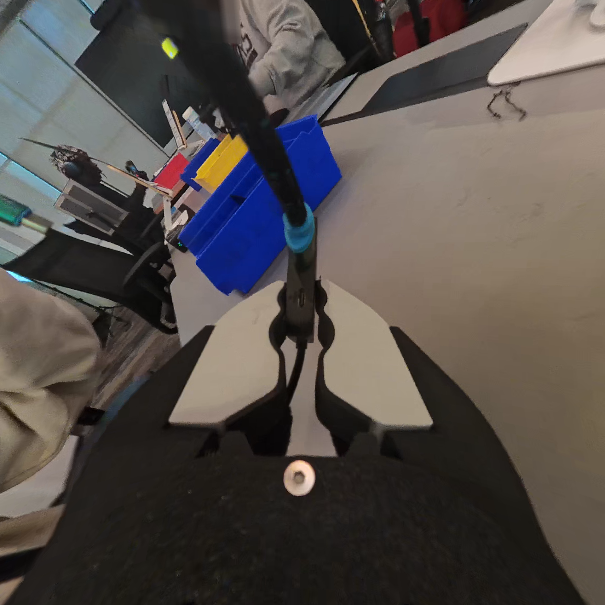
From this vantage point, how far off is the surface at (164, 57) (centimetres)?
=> Roughly 273.6 cm.
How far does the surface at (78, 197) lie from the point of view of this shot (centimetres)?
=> Its depth is about 151.5 cm.
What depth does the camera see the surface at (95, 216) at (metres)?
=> 1.581 m or so.
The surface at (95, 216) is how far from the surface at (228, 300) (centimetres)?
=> 168.9 cm
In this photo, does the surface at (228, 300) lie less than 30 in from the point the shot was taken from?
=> Yes
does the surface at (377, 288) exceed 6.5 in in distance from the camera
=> Yes
